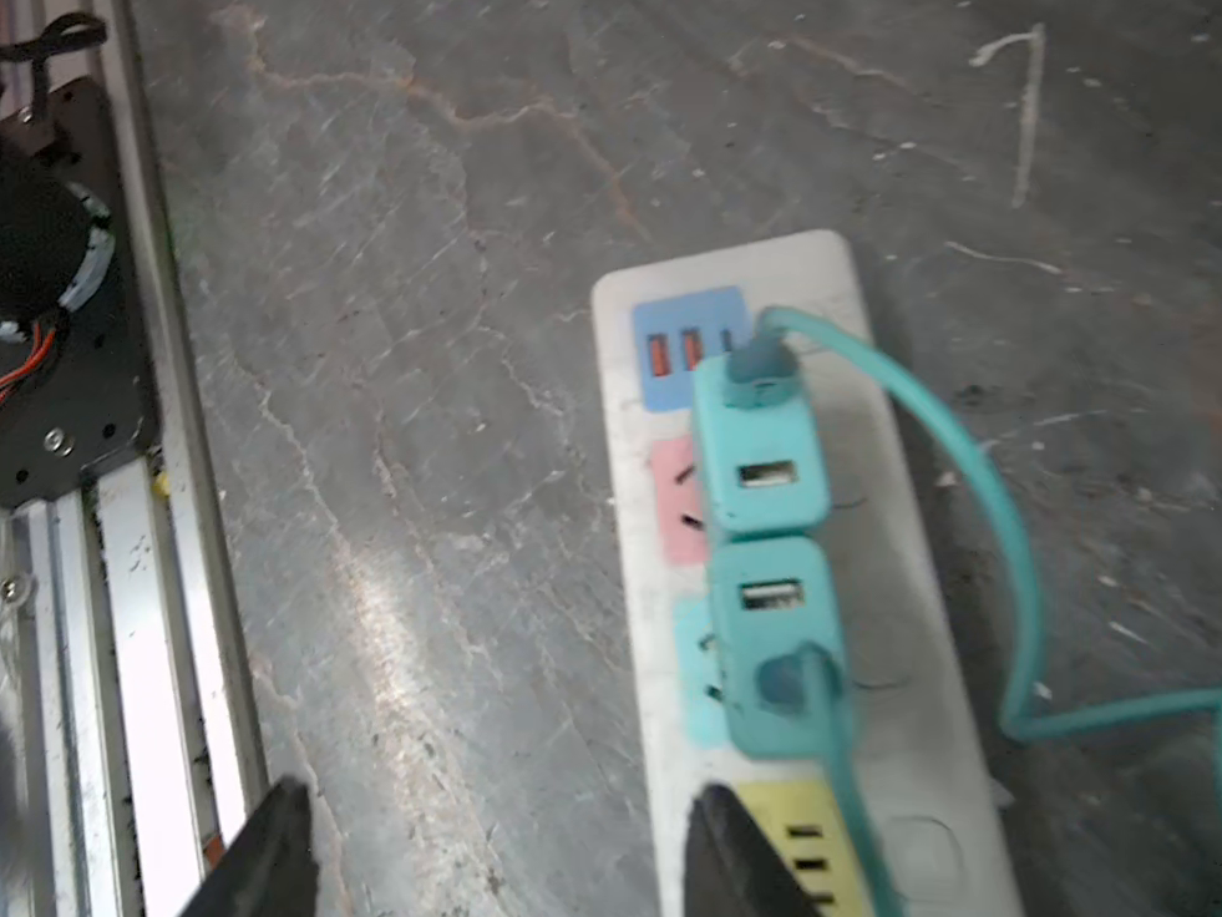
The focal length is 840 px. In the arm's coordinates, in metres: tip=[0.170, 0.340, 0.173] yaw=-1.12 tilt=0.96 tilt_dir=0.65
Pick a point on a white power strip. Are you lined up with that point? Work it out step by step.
White power strip: pixel (922, 764)
Going straight down, the gripper lands at: (645, 799)
Offset right in the picture ~ 0.069 m
Offset up in the picture ~ 0.008 m
Picture right, in the arm's axes = (cos(yaw), sin(yaw)) = (cos(-1.12), sin(-1.12)) = (0.436, -0.900)
Picture up, in the arm's axes = (-sin(yaw), cos(yaw)) = (0.900, 0.436)
Move = offset right * picture right + offset up * picture up = 0.069 * (0.436, -0.900) + 0.008 * (0.900, 0.436) = (0.037, -0.059) m
Goal = tip + move = (0.170, 0.340) + (0.037, -0.059) = (0.207, 0.281) m
Distance to move = sqrt(0.037**2 + (-0.059)**2) = 0.070 m
Lined up (within 0.02 m)? 0.070 >= 0.02, so no
